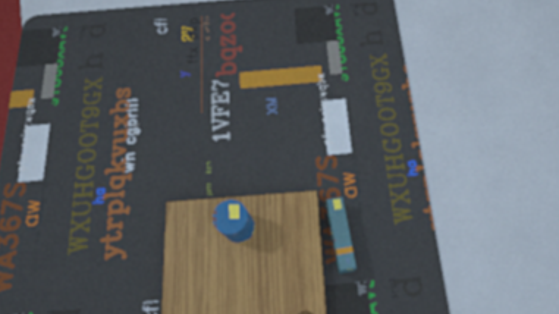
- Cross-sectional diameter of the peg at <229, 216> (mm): 25
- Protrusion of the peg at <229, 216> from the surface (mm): 35
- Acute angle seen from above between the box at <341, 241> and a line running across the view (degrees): 82
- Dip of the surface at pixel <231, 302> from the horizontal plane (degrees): 0
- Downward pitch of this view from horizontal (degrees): 68
